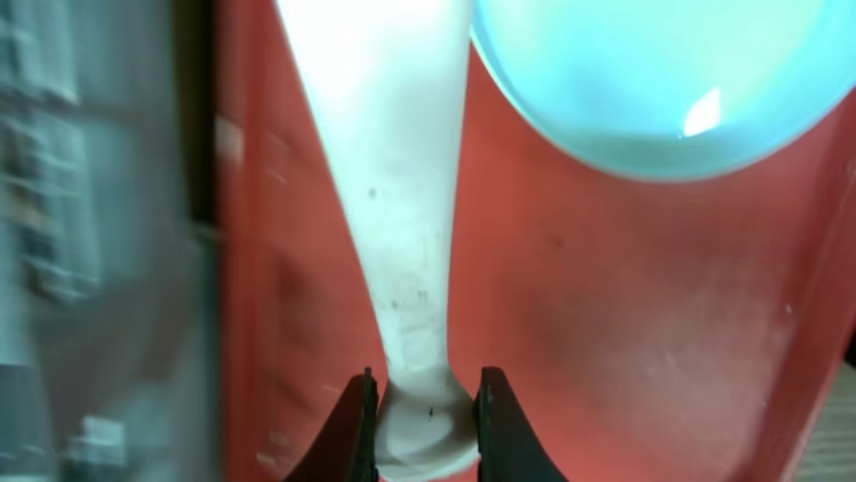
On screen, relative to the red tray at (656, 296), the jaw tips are lower.
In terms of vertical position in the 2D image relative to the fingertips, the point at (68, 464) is further down.
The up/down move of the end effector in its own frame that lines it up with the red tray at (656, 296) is 47mm down.
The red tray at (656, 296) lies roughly 165mm from the fingertips.
